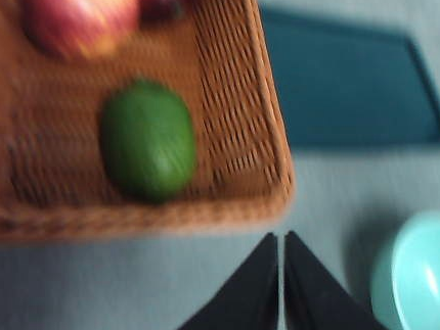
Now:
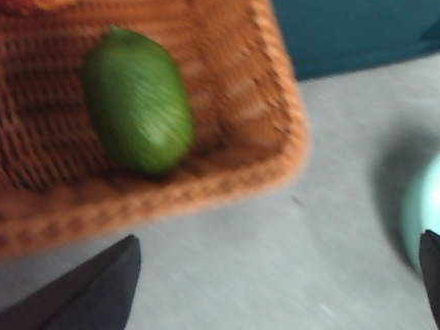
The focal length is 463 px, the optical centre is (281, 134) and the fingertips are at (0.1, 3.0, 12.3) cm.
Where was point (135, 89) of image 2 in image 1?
[155, 122]
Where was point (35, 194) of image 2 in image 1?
[35, 205]
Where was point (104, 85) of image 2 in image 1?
[128, 116]
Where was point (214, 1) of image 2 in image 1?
[224, 71]
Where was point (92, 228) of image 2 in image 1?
[91, 230]
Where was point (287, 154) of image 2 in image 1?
[274, 197]
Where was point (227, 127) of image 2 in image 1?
[219, 175]
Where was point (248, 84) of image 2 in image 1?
[244, 136]
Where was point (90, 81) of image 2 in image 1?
[115, 114]
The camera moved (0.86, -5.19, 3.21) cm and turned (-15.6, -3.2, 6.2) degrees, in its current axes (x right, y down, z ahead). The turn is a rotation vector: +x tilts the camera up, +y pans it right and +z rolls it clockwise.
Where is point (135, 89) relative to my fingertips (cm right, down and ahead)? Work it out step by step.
Match in image 1: (155, 122)
Lens distortion: small
Without the rotation = (155, 122) rotated by (15.6, 3.2, -6.2) degrees = (170, 6)
Parallax in y = 6 - 89 = -83 px
Pixels from centre = 6 - 134 = -128 px
Depth = (focal length * move down - pixels from centre * move ahead) / parallax = (463 * (-5.19) - (-128) * 3.21) / (-83) = (-2402.97 - (-410.88)) / (-83) = -1992.09 / (-83) = 24.0 cm
Right of the camera = (x - centre x) * depth / focal length = (135 - 281) * 24.0 / 463 = -7.6 cm
Down from the camera = (y - centre y) * depth / focal length = (89 - 134) * 24.0 / 463 = -2.3 cm
Offset = (right, down, depth) - fingertips = (-7.6, -2.3, 24.0) - (0.1, 3.0, 12.3) = (-7.7, -5.3, 11.7) cm
Between the fingers? no
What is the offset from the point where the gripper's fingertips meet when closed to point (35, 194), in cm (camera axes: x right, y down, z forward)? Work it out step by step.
Match in image 1: (35, 205)
Lens distortion: small
Without the rotation = (35, 205) rotated by (15.6, 3.2, -6.2) degrees = (72, 102)
Parallax in y = 102 - 194 = -92 px
Pixels from centre = 102 - 134 = -32 px
Depth = (focal length * move down - pixels from centre * move ahead) / parallax = (463 * (-5.19) - (-32) * 3.21) / (-92) = (-2402.97 - (-102.72)) / (-92) = -2300.25 / (-92) = 25.0 cm
Right of the camera = (x - centre x) * depth / focal length = (35 - 281) * 25.0 / 463 = -13.3 cm
Down from the camera = (y - centre y) * depth / focal length = (194 - 134) * 25.0 / 463 = 3.2 cm
Offset = (right, down, depth) - fingertips = (-13.3, 3.2, 25.0) - (0.1, 3.0, 12.3) = (-13.4, 0.2, 12.7) cm
Between the fingers? no
